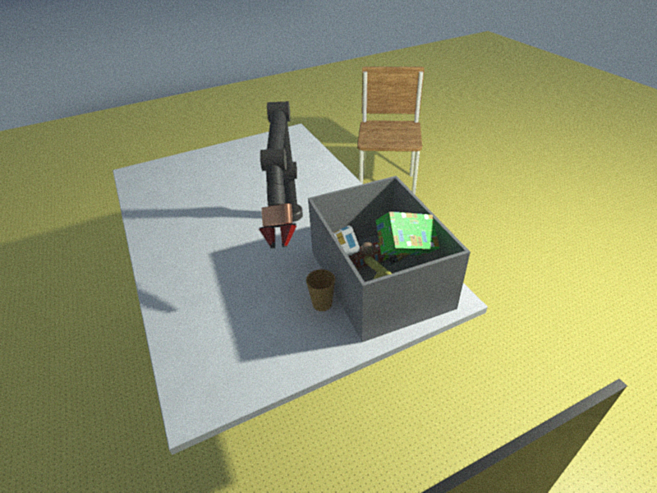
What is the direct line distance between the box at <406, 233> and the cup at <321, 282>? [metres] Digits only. 0.29
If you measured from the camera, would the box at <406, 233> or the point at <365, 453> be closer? box at <406, 233>
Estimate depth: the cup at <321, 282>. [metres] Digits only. 1.28
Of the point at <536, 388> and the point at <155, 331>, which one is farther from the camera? point at <536, 388>
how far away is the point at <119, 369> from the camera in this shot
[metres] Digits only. 2.24
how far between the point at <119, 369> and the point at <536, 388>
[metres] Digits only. 2.06
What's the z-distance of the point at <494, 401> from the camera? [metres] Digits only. 2.03
